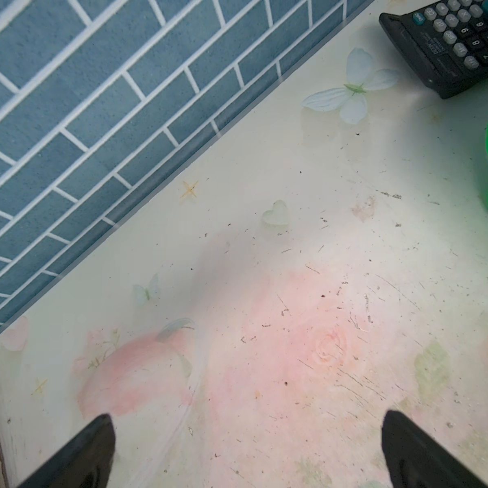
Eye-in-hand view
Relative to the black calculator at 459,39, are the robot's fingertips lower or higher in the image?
Lower

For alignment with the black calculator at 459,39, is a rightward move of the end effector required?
Yes

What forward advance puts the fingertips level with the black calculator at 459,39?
30.6 cm

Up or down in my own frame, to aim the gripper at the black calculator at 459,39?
Up

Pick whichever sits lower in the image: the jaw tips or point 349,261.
The jaw tips

